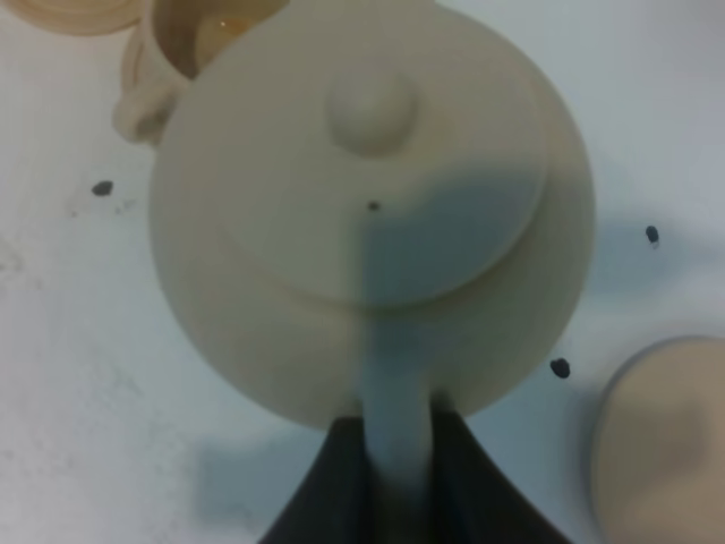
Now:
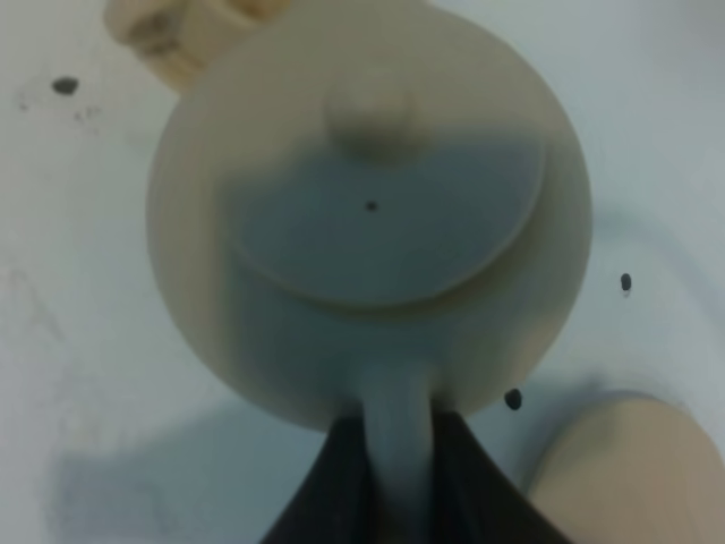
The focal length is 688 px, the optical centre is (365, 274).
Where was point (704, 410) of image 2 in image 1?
out of view
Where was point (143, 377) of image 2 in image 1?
[213, 412]
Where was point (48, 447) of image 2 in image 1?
[146, 484]
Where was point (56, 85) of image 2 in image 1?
[95, 189]
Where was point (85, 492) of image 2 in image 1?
[184, 517]
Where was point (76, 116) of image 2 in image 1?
[116, 211]
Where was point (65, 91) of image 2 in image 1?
[103, 193]
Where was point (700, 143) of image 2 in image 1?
[699, 87]
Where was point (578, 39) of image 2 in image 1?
[547, 26]
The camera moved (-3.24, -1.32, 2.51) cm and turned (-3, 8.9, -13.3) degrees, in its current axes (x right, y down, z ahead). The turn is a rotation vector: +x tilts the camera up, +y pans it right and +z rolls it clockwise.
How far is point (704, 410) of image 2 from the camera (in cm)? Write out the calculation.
Same point in image 1: out of view, so can't triangulate
Depth: about 31.9 cm
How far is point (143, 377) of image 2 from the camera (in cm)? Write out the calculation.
Same point in image 1: (213, 412)
Lens distortion: small
Without the rotation = (213, 412) rotated by (3, -8.9, 13.3) degrees = (73, 328)
Disparity in x = 73 - 143 = -70 px
Pixels from centre = 73 - 365 = -292 px
Depth = (focal length * move right - pixels from centre * move ahead) / disparity = (688 * (-3.24) - (-292) * 2.51) / (-70) = (-2229.12 - (-732.92)) / (-70) = -1496.2 / (-70) = 21.4 cm
